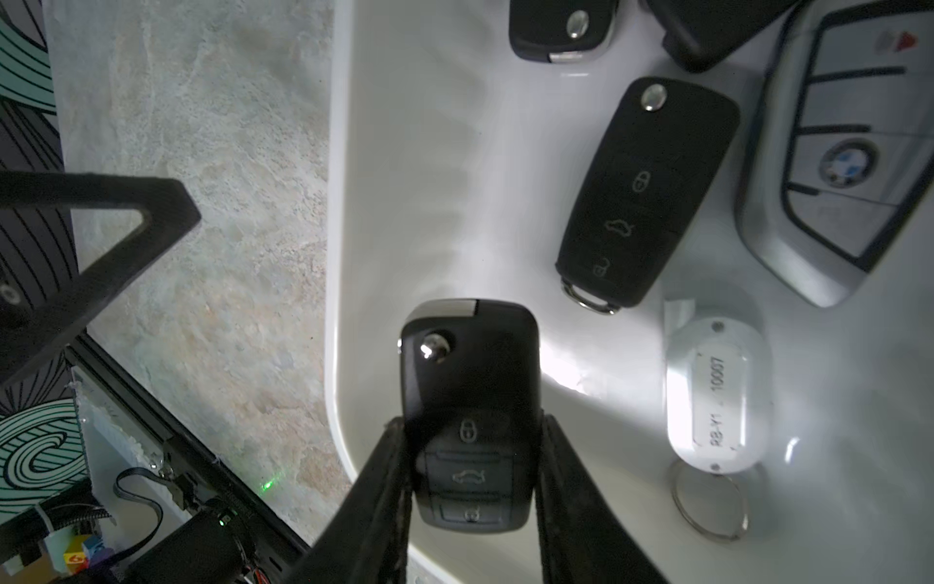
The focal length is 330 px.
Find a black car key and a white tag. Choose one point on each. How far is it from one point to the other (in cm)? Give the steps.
Black car key: at (470, 385), depth ≈ 8.6 cm
White tag: at (718, 394), depth ≈ 10.9 cm
Gap across the image ≈ 8.3 cm
Depth gap = 10.9 − 8.6 = 2.3 cm
Total distance = √(gap across the image² + depth gap²) = √(8.3² + 2.3²) = 8.6 cm
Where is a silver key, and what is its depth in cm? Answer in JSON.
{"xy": [849, 151], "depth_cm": 8.5}
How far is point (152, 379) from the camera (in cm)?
27.5
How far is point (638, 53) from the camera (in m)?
0.105
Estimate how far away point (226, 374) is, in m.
0.232
